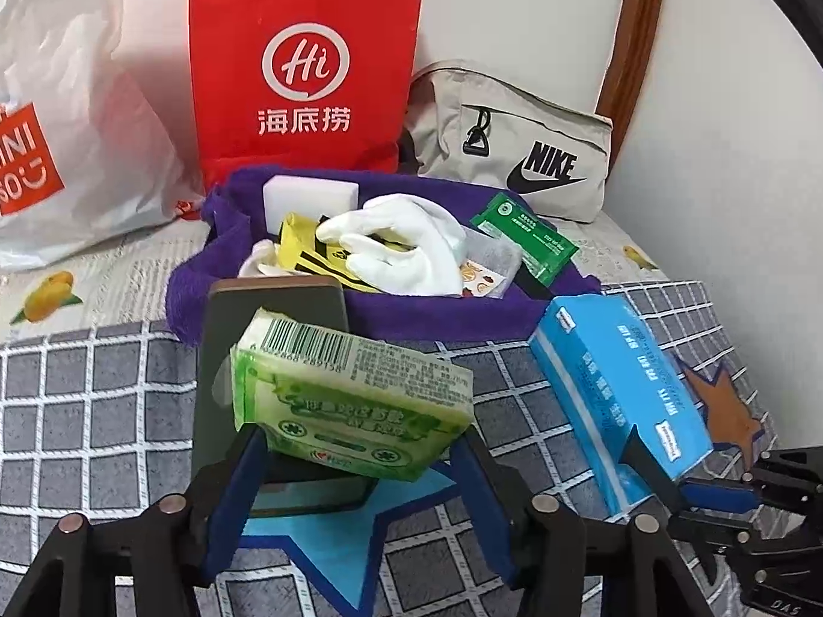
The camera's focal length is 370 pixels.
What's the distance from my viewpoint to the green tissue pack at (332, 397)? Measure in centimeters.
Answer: 10.3 cm.
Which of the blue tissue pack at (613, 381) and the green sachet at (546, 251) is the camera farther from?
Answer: I'd go with the green sachet.
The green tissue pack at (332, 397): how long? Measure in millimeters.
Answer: It measures roughly 72 mm.
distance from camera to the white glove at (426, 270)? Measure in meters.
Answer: It's about 0.255 m away.
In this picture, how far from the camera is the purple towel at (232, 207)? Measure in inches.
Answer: 11.2 in, roughly.
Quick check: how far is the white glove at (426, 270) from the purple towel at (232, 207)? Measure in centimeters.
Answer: Around 16.7 cm.
